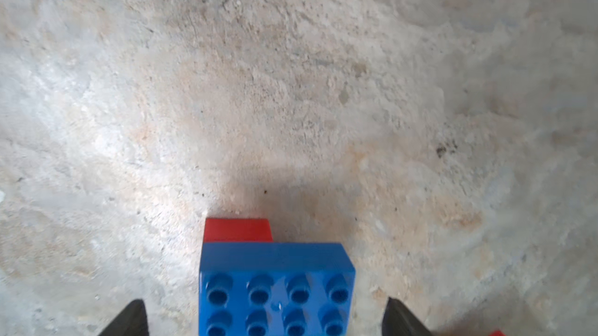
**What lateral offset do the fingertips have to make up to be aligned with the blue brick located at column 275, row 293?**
0.4 cm right

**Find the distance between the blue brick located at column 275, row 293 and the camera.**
approx. 12.3 cm

